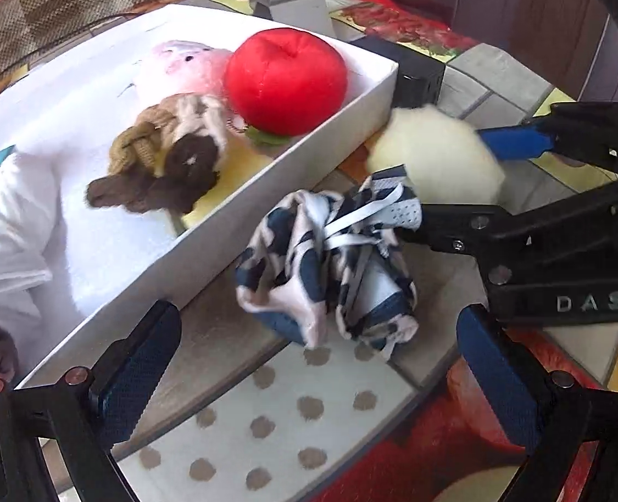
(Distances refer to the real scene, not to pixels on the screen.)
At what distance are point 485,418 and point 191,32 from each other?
324 millimetres

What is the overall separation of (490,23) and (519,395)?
57.4cm

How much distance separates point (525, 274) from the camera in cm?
8.6

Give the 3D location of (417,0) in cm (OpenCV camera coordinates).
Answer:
(20.5, -46.9, 48.6)

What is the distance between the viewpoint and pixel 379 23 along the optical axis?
280mm

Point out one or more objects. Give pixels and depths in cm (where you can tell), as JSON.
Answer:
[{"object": "pink plush", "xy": [186, 60], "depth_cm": 16.0}, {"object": "white towel", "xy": [5, 230]}, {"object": "white box", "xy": [268, 180], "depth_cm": 12.2}, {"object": "knitted brown toy", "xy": [164, 153], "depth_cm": 10.8}, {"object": "red plush apple", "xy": [285, 76], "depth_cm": 14.5}]

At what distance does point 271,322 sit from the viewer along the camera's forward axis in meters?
0.104

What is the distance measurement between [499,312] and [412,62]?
0.519 ft

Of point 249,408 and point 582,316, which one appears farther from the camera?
point 249,408

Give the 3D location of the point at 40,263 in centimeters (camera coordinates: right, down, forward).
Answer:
(-12.7, 1.0, 12.3)

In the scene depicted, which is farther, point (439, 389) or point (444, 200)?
point (444, 200)

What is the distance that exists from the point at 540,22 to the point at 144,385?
1.560ft

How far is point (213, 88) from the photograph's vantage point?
161 mm

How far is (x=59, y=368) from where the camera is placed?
0.081 meters

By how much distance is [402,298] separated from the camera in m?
0.109

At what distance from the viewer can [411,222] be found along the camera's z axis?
0.364ft

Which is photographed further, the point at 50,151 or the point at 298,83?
the point at 50,151

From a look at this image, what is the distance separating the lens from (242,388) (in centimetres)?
11.3
